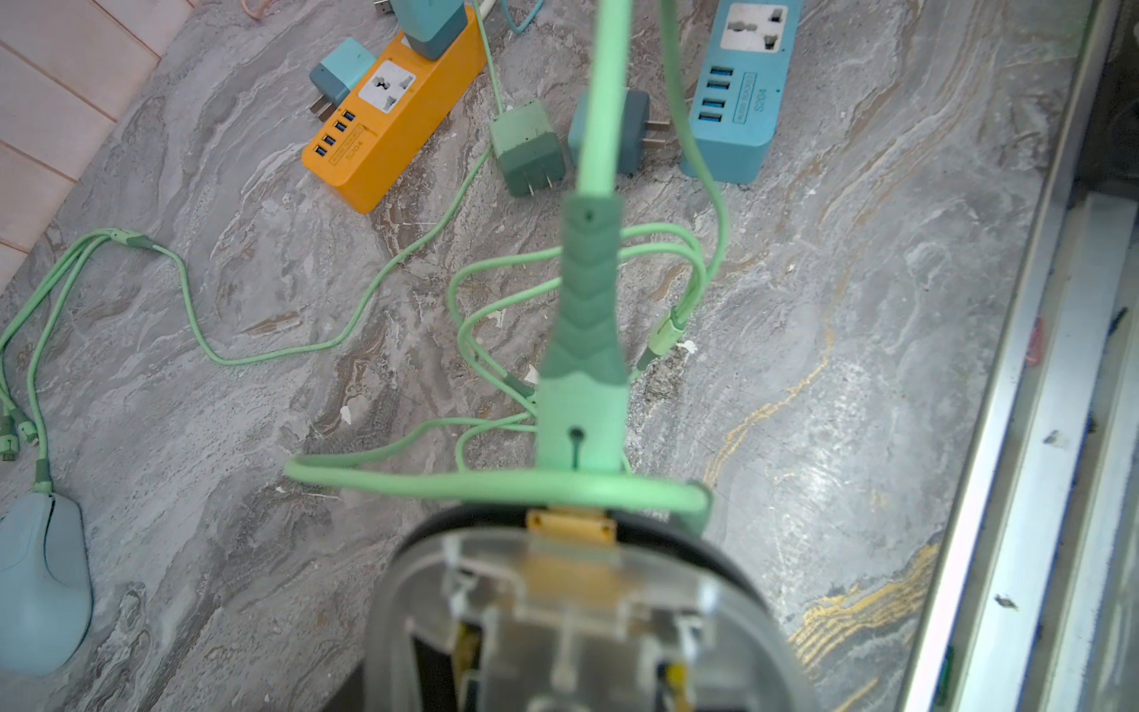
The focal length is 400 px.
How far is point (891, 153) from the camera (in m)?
0.239
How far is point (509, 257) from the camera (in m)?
0.264
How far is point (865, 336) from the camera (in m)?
0.219
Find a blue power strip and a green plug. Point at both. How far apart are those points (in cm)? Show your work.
Blue power strip: at (737, 99), depth ≈ 23.2 cm
Green plug: at (524, 139), depth ≈ 25.4 cm
Offset across the image ≈ 12.6 cm
Depth offset = 25.4 − 23.2 = 2.2 cm
Distance = √(offset across the image² + depth offset²) = √(12.6² + 2.2²) = 12.8 cm
